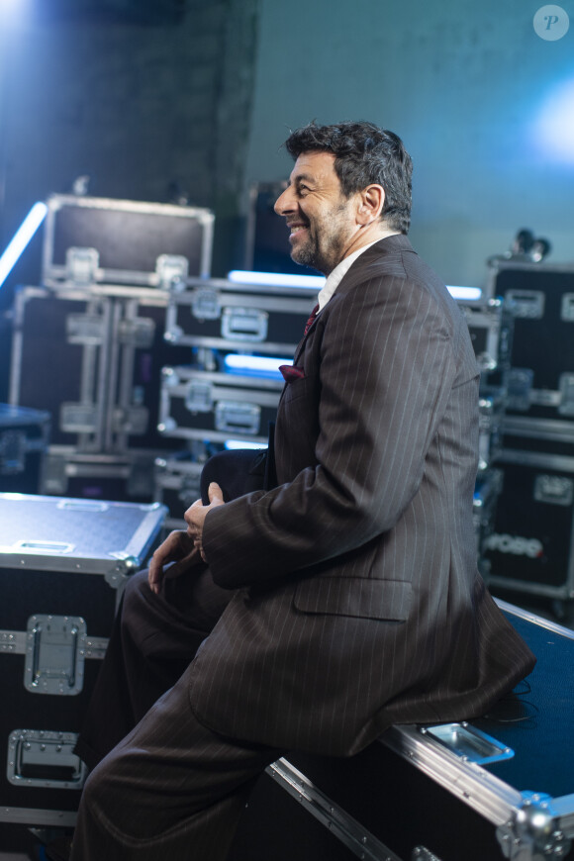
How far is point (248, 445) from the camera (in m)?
3.958
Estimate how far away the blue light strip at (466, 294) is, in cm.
373.4
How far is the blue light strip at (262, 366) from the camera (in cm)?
400.8
